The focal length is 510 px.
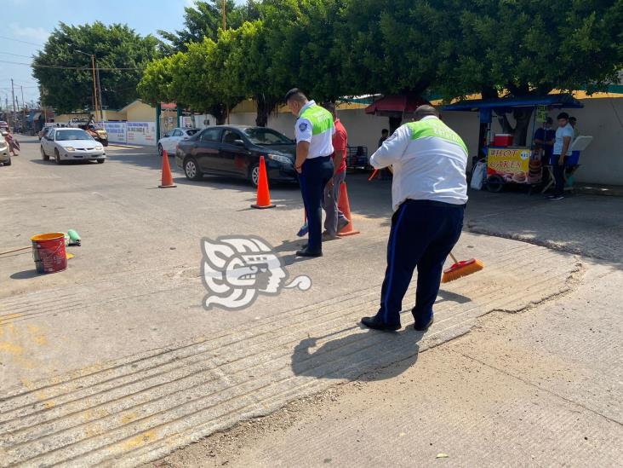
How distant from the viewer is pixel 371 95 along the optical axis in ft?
57.3

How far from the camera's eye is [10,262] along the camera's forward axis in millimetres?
6254

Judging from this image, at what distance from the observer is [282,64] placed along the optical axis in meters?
16.3

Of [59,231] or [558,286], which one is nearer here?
[558,286]

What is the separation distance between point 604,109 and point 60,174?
1639 cm

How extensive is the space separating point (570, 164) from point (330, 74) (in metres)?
7.35

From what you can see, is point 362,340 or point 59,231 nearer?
point 362,340

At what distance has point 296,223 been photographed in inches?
326

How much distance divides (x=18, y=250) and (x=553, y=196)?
10.1 m

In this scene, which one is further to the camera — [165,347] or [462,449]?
[165,347]

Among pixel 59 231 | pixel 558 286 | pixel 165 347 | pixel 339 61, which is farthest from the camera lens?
pixel 339 61

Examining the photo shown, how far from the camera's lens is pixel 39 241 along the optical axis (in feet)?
18.4

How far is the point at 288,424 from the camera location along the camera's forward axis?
114 inches

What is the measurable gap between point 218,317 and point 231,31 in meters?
20.6

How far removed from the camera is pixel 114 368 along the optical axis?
3473mm

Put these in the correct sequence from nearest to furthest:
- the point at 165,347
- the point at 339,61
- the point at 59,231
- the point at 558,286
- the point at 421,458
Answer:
the point at 421,458, the point at 165,347, the point at 558,286, the point at 59,231, the point at 339,61

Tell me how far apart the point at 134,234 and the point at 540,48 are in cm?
864

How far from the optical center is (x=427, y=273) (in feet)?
12.7

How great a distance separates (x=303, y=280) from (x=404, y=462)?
2.90 metres

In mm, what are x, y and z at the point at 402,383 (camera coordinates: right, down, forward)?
(603, 981, 3332)

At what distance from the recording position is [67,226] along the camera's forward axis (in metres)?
8.30

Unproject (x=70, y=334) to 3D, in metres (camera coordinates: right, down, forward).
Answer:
(-1.91, 0.79, 4.00)

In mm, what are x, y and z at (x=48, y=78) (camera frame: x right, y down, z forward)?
(-26871, -15853, 51750)
